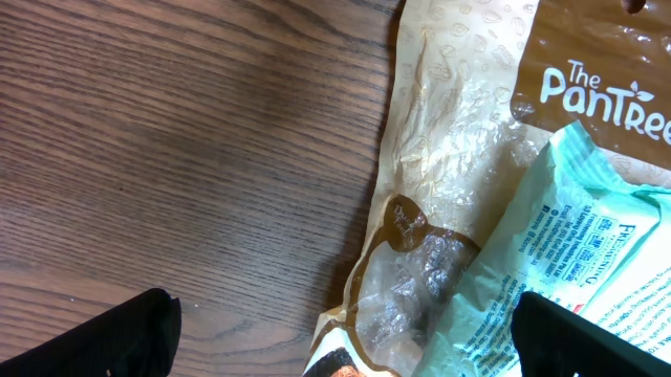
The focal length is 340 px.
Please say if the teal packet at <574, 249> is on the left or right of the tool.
right

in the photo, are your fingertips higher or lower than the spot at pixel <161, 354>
higher

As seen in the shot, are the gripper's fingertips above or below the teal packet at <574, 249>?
below

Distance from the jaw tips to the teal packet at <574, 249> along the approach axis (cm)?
0.7 centimeters

